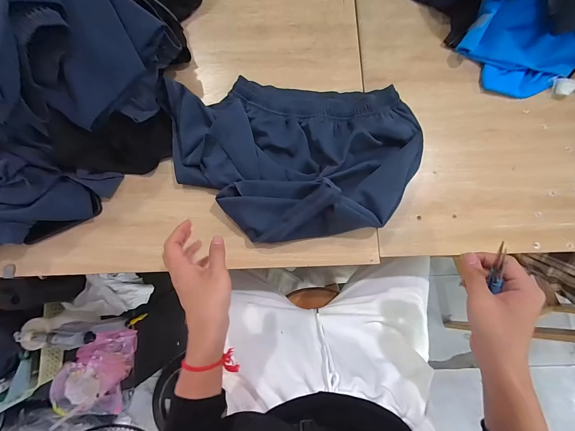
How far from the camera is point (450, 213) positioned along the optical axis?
512mm

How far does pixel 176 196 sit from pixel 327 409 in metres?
0.434

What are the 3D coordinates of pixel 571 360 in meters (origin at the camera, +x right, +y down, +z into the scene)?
(1.303, 0.665, 1.222)

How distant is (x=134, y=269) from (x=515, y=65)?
0.871 meters

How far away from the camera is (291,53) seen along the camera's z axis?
582 mm

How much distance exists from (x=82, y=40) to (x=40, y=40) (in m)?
0.063

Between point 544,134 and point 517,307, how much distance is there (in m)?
0.410

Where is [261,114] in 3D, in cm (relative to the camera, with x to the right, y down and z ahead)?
(-5.1, -20.1, 52.8)

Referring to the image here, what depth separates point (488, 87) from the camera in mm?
559

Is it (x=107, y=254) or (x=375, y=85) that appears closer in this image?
(x=107, y=254)

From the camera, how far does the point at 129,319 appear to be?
0.825 m

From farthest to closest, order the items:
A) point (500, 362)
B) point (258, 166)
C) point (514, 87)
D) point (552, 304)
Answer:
point (552, 304) > point (514, 87) > point (258, 166) > point (500, 362)

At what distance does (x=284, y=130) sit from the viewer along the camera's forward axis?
0.515m

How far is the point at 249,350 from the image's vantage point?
0.456m

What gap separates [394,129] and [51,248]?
27.52 inches

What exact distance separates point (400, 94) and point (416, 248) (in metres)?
0.319

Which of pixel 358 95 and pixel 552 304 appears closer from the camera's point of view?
pixel 358 95

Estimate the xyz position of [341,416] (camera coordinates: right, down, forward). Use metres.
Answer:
(0.072, 0.265, 0.352)

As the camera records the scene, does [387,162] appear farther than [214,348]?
Yes

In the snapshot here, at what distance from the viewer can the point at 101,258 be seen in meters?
0.506

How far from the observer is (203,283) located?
348mm

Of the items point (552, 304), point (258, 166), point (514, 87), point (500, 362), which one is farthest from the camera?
point (552, 304)

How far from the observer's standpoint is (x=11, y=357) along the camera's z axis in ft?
2.219
